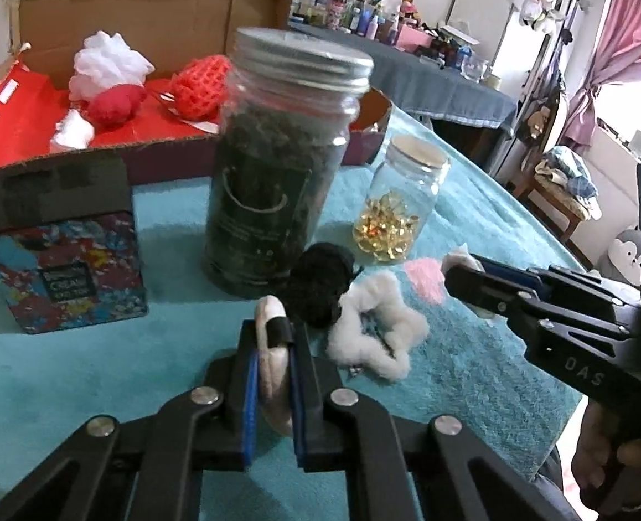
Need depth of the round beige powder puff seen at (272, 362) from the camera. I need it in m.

0.100 meters

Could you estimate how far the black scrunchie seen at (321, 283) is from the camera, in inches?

6.1 inches

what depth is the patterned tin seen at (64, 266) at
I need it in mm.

105 millimeters

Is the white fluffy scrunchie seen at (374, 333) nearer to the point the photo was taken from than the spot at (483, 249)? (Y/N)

Y

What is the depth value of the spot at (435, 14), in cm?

152.2 centimeters

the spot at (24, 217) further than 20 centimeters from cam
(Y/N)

N

